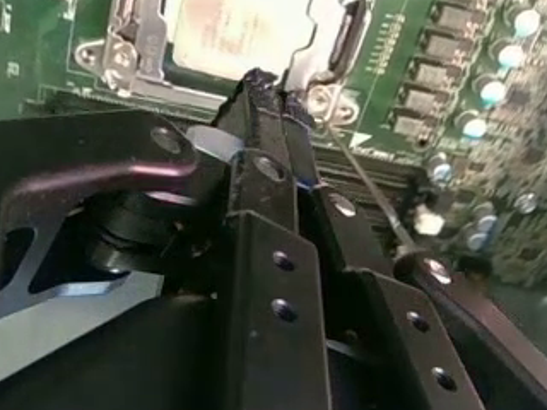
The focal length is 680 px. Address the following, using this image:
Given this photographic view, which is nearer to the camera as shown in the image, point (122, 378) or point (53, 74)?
point (122, 378)

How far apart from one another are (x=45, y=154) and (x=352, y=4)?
156 millimetres

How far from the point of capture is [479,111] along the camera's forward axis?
0.821ft

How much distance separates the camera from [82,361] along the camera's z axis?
0.232ft

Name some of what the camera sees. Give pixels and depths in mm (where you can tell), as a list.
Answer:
- thin wire lever (382,200)
- cpu cover (342,26): 224 mm

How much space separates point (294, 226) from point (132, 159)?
28 mm

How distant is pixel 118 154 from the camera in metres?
0.099

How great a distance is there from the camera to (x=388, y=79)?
24.1 cm

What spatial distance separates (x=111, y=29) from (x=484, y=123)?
13.4cm

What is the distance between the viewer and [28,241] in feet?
0.300

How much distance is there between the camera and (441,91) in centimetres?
24.4

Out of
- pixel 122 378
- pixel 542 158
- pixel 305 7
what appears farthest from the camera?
pixel 542 158

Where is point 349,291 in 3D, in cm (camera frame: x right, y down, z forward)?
(1.1, 1.3, 10.4)

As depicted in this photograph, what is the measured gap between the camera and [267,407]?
0.221ft

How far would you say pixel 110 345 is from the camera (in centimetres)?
7.4

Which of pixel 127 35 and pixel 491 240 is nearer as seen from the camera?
pixel 127 35

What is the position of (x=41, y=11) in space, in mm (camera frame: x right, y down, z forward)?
(-78, -65, 219)

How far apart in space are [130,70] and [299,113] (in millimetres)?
94
